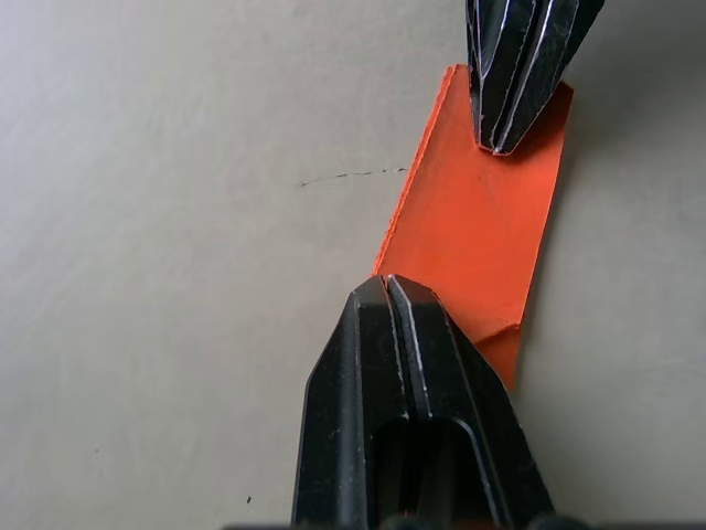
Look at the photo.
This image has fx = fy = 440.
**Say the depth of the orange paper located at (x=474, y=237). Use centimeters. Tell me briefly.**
In this image, the depth of the orange paper located at (x=474, y=237) is roughly 11.0 cm.

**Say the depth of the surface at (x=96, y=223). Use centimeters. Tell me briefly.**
In this image, the depth of the surface at (x=96, y=223) is roughly 11.6 cm.

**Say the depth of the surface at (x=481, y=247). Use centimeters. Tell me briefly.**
In this image, the depth of the surface at (x=481, y=247) is roughly 10.8 cm.

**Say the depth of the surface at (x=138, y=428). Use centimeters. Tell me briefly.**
In this image, the depth of the surface at (x=138, y=428) is roughly 9.4 cm.

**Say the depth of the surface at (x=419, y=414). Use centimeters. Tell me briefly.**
In this image, the depth of the surface at (x=419, y=414) is roughly 5.9 cm.

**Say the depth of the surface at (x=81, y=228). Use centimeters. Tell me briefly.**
In this image, the depth of the surface at (x=81, y=228) is roughly 11.5 cm.

